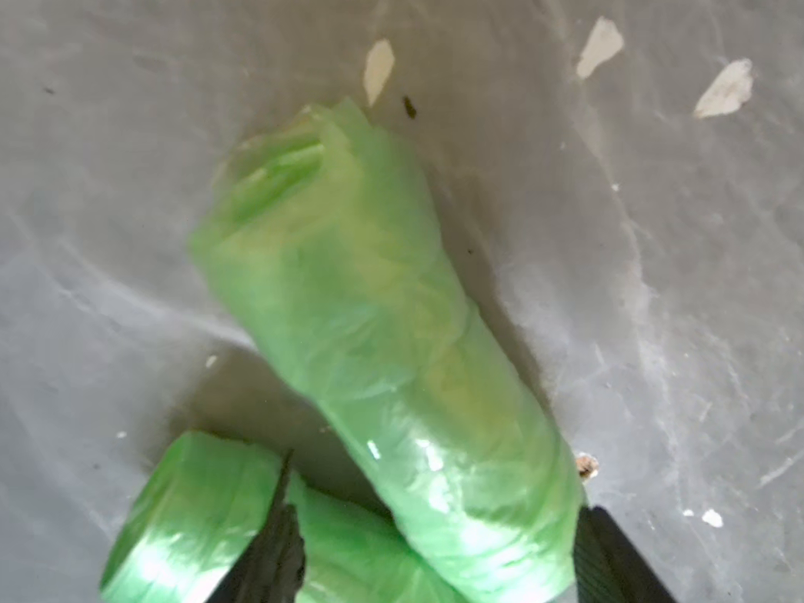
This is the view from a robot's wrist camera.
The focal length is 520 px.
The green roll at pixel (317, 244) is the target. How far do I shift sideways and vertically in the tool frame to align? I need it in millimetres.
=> Aligning the claw with the green roll at pixel (317, 244) in gripper coordinates takes 17 mm left and 53 mm up.
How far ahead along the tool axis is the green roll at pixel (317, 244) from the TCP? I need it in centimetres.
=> 0.7 cm in the pointing direction.
